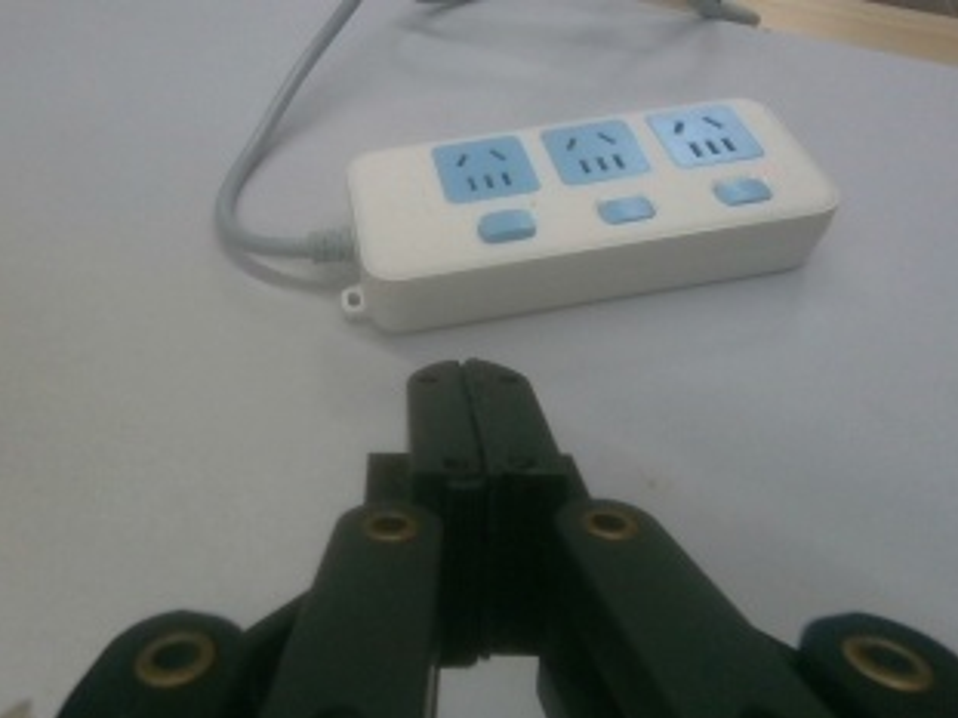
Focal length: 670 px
Query: length the power strip please
Report lengths in cm. Reply in plain English.
Result: I'd put the power strip at 16.4 centimetres.
Query: How far into the scene is the power strip, counting from the camera? Report lengths in cm. Reply in plain English.
Result: Looks like 22.5 centimetres.
